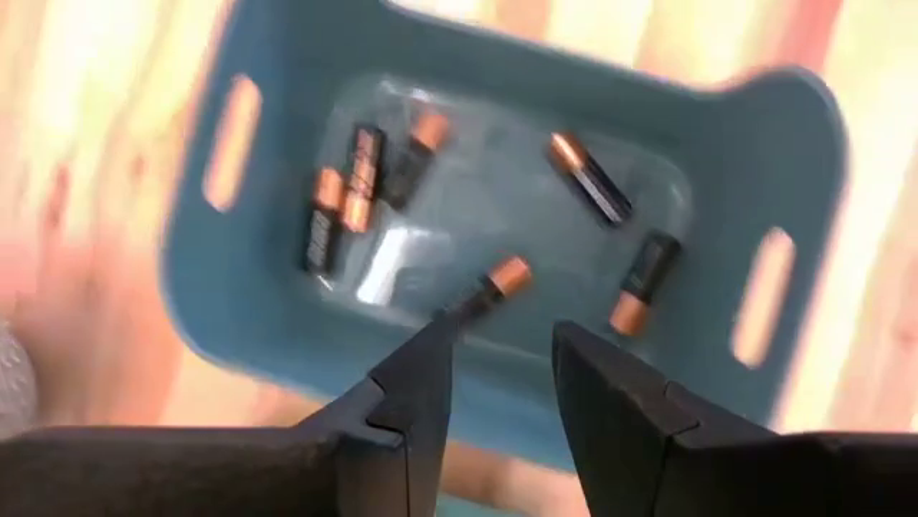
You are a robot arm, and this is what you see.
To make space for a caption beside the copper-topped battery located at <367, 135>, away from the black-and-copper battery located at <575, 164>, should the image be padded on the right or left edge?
left

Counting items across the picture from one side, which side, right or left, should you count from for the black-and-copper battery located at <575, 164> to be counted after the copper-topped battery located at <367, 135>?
left

